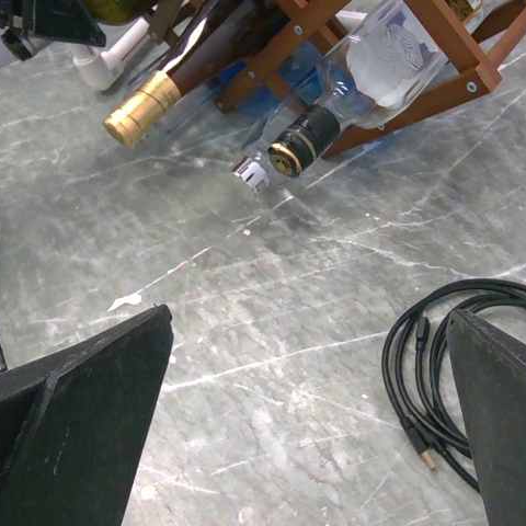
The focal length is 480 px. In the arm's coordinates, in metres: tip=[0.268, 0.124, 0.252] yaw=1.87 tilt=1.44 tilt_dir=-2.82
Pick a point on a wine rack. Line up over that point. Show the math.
Wine rack: pixel (315, 26)
Going straight down, the gripper lands at: (361, 460)
Gap right in the picture ~ -0.016 m
Gap up in the picture ~ 0.296 m
Picture right, in the arm's axes = (cos(yaw), sin(yaw)) = (cos(1.87), sin(1.87)) = (-0.295, 0.956)
Picture up, in the arm's axes = (-sin(yaw), cos(yaw)) = (-0.956, -0.295)
Move = gap right * picture right + gap up * picture up = -0.016 * (-0.295, 0.956) + 0.296 * (-0.956, -0.295) = (-0.278, -0.103) m
Target = tip + move = (0.268, 0.124) + (-0.278, -0.103) = (-0.010, 0.021) m
Length of the move = sqrt((-0.278)**2 + (-0.103)**2) = 0.296 m
Lined up before moving (within 0.02 m)? 0.296 >= 0.02, so no
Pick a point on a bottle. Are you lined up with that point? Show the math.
Bottle: pixel (379, 68)
Going straight down, the gripper lands at: (361, 460)
Gap right in the picture ~ 0.032 m
Gap up in the picture ~ 0.243 m
Picture right, in the arm's axes = (cos(yaw), sin(yaw)) = (cos(1.87), sin(1.87)) = (-0.295, 0.956)
Picture up, in the arm's axes = (-sin(yaw), cos(yaw)) = (-0.956, -0.295)
Move = gap right * picture right + gap up * picture up = 0.032 * (-0.295, 0.956) + 0.243 * (-0.956, -0.295) = (-0.242, -0.041) m
Target = tip + move = (0.268, 0.124) + (-0.242, -0.041) = (0.026, 0.083) m
Length of the move = sqrt((-0.242)**2 + (-0.041)**2) = 0.245 m
Lined up (within 0.02 m)? 0.245 >= 0.02, so no
